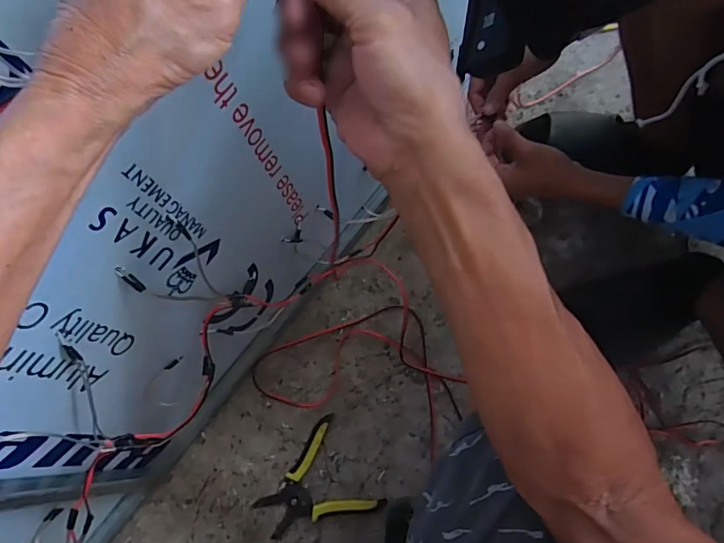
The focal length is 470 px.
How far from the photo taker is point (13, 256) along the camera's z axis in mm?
181

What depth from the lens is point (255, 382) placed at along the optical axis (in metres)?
0.663

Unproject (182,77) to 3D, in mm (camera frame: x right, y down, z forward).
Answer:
(-80, -86, 207)

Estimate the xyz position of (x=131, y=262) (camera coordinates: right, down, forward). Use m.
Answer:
(-0.195, -0.007, 0.392)

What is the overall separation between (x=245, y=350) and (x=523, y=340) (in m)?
0.464

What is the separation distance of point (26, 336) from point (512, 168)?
51.7cm

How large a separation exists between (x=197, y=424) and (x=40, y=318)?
339mm

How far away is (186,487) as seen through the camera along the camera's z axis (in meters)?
0.637

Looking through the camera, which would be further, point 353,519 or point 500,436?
point 353,519

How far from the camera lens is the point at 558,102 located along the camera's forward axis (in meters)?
0.779

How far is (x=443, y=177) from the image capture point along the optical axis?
0.795ft

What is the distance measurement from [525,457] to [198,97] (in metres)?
0.337

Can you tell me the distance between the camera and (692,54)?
0.466m

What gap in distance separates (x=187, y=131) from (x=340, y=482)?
0.504 m

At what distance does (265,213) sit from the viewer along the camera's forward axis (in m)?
0.518

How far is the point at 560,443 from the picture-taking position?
28.2 centimetres

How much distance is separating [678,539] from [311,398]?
1.575 feet

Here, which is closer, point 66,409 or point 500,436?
point 500,436

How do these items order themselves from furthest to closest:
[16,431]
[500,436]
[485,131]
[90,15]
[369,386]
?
[369,386]
[485,131]
[16,431]
[500,436]
[90,15]

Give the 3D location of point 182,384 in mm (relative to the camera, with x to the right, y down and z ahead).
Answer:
(-227, 142, 584)

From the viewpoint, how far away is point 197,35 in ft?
0.635

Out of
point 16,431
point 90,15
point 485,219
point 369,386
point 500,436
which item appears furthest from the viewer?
point 369,386

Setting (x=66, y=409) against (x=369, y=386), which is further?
(x=369, y=386)
